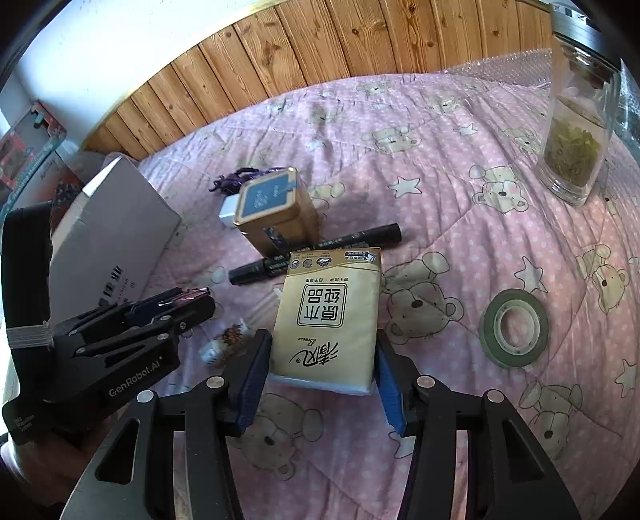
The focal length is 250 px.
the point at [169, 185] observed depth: 36.5 cm
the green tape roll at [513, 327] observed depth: 11.3 cm
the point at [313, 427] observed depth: 12.4 cm
